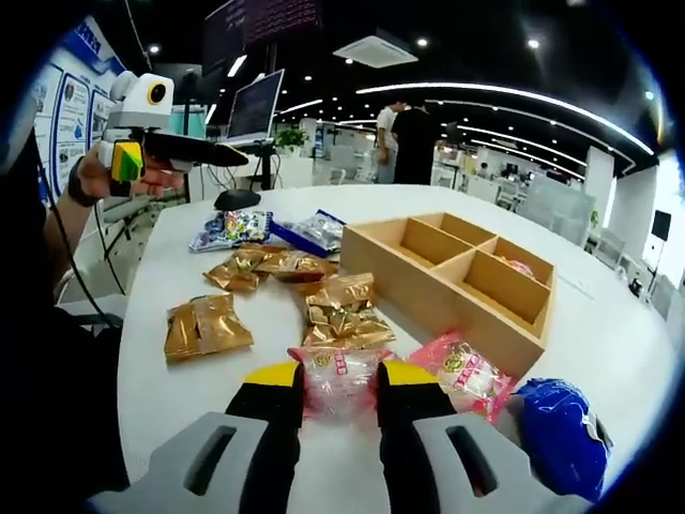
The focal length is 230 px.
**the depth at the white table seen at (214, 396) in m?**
0.100

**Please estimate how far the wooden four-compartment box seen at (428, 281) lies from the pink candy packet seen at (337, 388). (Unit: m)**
0.100

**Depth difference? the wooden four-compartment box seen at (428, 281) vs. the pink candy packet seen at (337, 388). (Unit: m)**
0.060

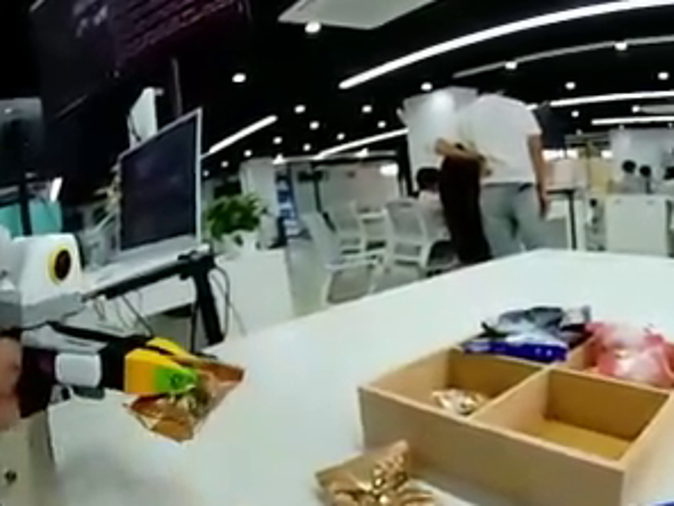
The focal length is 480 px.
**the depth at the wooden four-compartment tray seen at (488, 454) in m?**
0.247

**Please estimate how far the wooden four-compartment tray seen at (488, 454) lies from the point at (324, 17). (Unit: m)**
3.823

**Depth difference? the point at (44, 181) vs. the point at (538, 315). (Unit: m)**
1.193

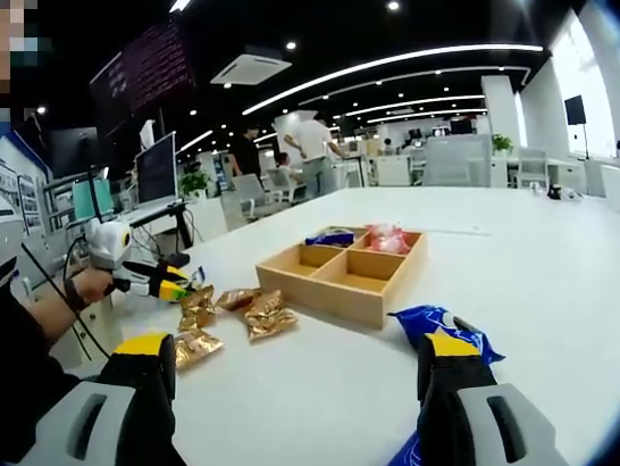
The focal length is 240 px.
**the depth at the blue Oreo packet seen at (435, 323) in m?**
0.185

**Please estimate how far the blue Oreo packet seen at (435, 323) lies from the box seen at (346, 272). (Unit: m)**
0.200

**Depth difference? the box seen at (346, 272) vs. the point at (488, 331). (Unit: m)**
0.185

